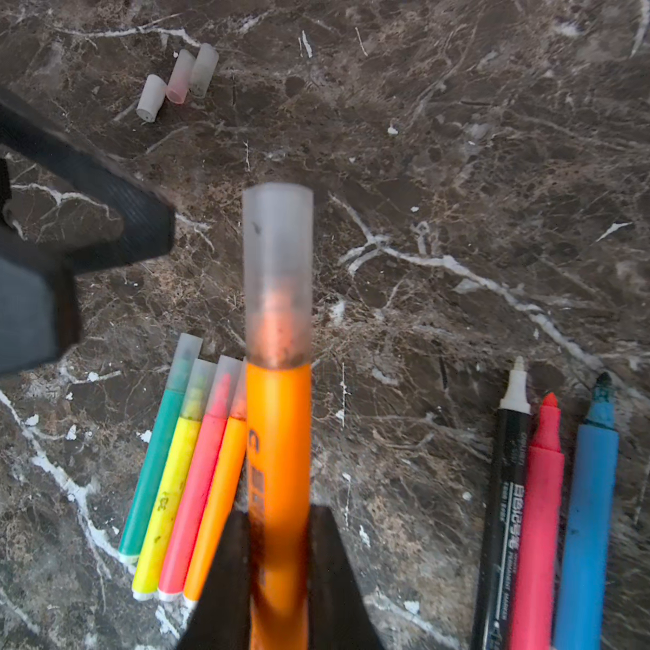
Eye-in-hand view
(1) Give the depth of the frosted cap located at (277, 269) relative to the camera.
Solution: 7.5cm.
(2) will need to grip the frosted cap located at (277, 269), how wide is it
Solution: 1.5cm.
(3) Tell me which of the marble table located at (550, 168) and the orange pen located at (279, 439) is more distant from the lens.
Solution: The marble table.
